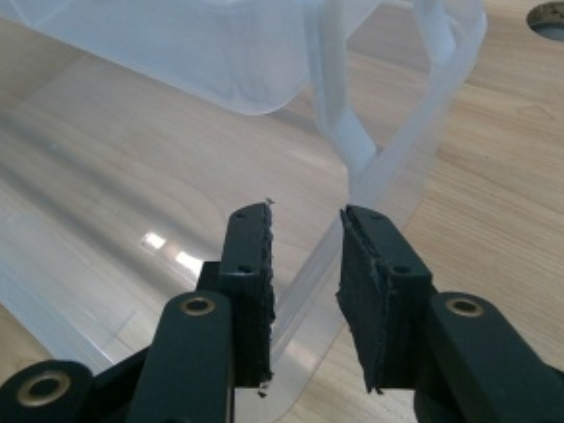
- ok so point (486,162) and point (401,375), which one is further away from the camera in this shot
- point (486,162)
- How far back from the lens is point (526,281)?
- 200 mm
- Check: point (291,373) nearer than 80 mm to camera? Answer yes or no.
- no
